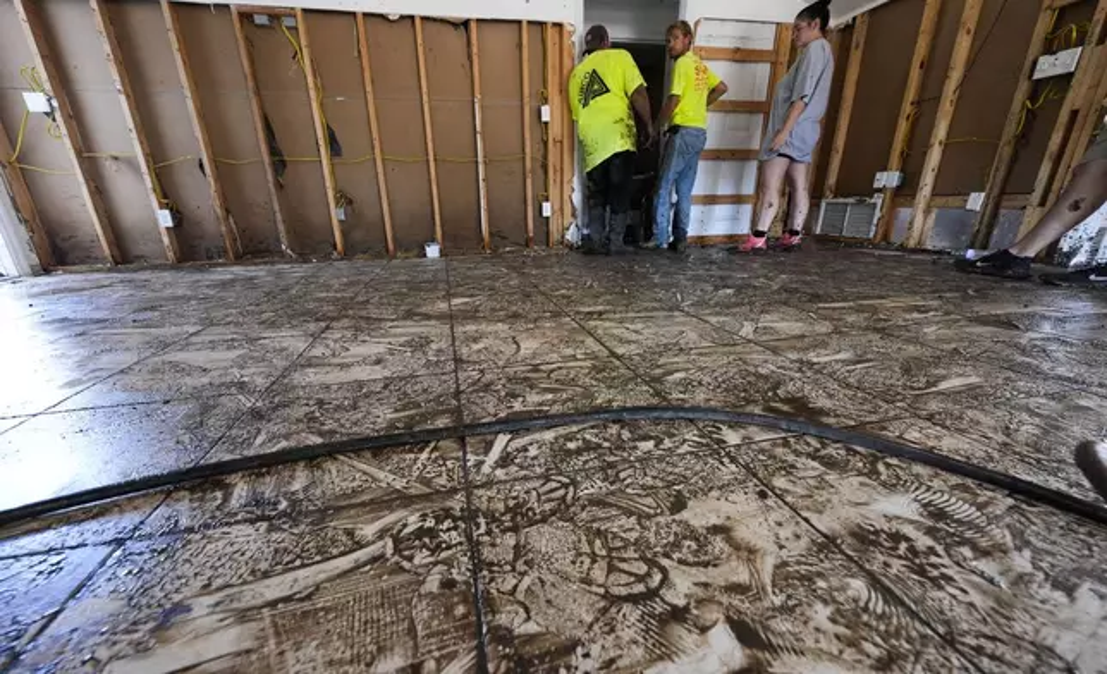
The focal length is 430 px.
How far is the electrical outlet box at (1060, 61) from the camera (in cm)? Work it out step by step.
Endpoints: (1032, 78), (1082, 48)
True span ≈ 38.8 cm
Span in pixels = sqrt((1082 - 1032)^2 + (78 - 48)^2) = 58 px
Depth = focal length * true span / span in pixels = 430 * 38.8 / 58 = 287.7 cm
